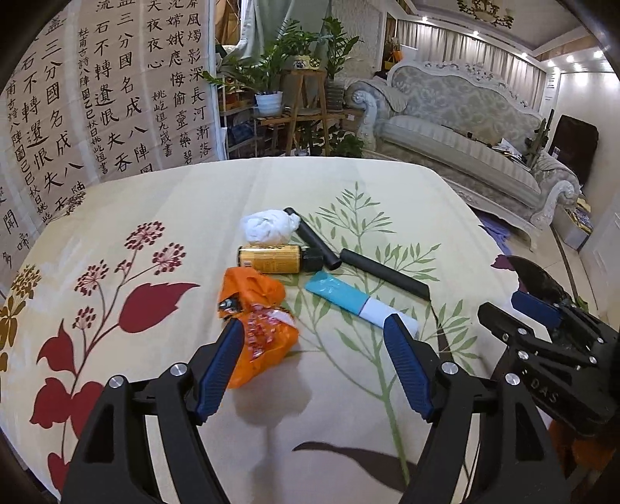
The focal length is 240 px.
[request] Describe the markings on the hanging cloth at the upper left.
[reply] It is covered in columns of dark Chinese calligraphy characters.
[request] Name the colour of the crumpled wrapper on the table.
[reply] The crumpled wrapper is orange.
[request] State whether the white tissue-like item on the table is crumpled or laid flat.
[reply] Crumpled into a ball
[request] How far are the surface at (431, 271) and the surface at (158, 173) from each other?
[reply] approx 18.1 in
